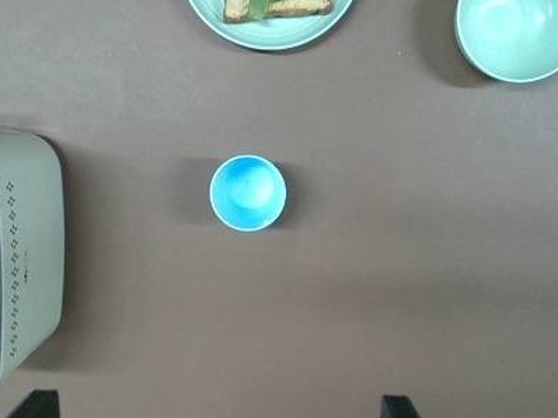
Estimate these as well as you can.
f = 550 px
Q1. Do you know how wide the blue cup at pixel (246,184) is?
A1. 8.2cm.

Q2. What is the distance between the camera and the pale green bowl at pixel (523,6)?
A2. 58.3cm.

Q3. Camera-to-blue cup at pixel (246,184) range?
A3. 61.1cm.

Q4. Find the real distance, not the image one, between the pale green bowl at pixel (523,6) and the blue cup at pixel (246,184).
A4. 35.7cm.

